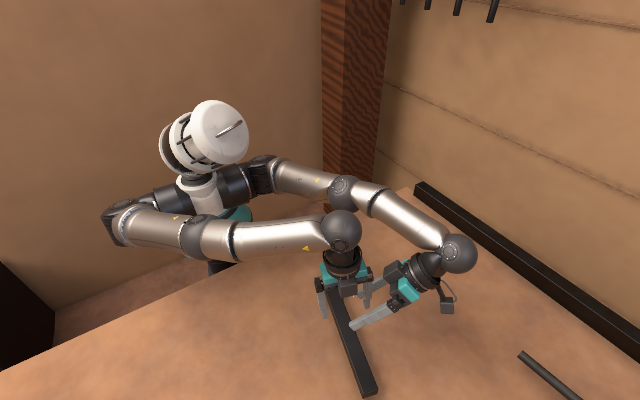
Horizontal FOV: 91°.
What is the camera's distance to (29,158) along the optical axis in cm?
131.4

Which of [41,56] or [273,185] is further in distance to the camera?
[41,56]

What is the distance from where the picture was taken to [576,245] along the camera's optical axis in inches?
54.27

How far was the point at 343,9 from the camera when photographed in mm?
1376

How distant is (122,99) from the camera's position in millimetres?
1374

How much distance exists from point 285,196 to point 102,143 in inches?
43.63

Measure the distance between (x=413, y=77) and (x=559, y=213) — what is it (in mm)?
1018

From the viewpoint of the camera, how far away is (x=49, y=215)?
1475 millimetres

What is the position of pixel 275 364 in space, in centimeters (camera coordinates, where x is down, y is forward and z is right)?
(37.3, 71.7, -10.1)

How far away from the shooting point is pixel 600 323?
0.744 m

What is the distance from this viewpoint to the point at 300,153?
2.076m

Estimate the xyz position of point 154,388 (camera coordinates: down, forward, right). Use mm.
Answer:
(408, 684, -358)

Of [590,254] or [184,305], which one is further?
[590,254]

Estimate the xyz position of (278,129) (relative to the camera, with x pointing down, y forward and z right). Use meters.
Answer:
(-0.420, 1.883, -0.247)

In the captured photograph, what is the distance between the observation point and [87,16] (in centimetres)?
116.9

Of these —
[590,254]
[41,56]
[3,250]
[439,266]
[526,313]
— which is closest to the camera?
[439,266]

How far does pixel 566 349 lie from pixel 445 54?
1382mm

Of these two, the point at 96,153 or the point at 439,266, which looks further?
the point at 96,153

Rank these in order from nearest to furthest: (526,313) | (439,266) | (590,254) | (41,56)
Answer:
1. (439,266)
2. (526,313)
3. (41,56)
4. (590,254)

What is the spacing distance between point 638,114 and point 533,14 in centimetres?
51.5

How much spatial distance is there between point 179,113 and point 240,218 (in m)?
0.913

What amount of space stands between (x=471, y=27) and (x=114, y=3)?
1480mm

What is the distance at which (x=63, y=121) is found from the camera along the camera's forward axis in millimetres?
1306
